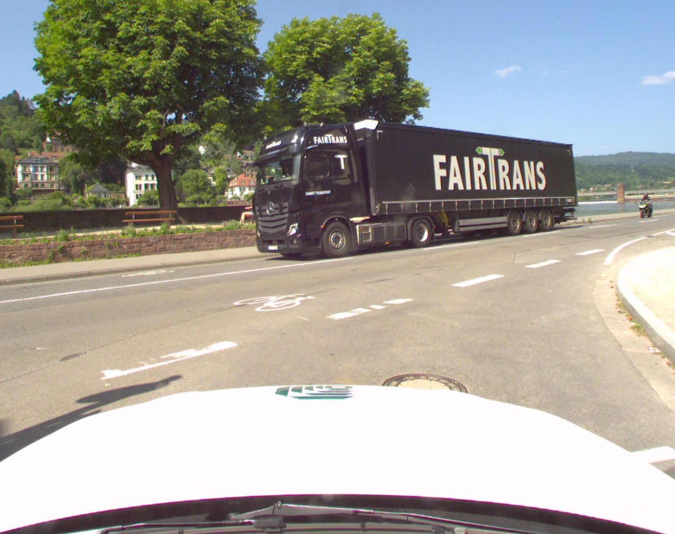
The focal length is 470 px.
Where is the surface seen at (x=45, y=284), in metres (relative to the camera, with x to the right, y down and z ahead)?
(-6.91, 0.40, 10.90)

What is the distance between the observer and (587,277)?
30.2 ft

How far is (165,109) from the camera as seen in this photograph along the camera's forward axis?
21.2 metres

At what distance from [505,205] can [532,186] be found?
7.53 feet

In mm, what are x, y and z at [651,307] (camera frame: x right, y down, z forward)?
(3784, 445, 6118)

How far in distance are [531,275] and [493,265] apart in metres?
1.40

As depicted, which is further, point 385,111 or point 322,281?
point 385,111

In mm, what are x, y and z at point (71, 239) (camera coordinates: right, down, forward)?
(-8984, -911, 15459)

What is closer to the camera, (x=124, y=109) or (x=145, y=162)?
(x=124, y=109)

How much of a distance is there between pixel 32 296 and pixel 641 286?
1022cm

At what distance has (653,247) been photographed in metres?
13.8

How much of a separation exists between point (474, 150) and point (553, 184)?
607 cm

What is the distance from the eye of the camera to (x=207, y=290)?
8.67m

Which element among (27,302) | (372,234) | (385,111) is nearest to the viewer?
(27,302)

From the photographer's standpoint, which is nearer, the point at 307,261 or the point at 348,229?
the point at 307,261

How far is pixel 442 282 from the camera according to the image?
9038 millimetres

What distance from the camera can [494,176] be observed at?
18.6 meters

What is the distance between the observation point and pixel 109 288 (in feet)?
30.2

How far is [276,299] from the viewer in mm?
7756

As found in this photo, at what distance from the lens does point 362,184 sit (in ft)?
46.9

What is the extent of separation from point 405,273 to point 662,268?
15.6ft

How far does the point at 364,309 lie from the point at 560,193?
60.6 ft

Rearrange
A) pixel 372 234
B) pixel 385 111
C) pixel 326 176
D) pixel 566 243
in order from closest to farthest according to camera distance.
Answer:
pixel 326 176 → pixel 372 234 → pixel 566 243 → pixel 385 111
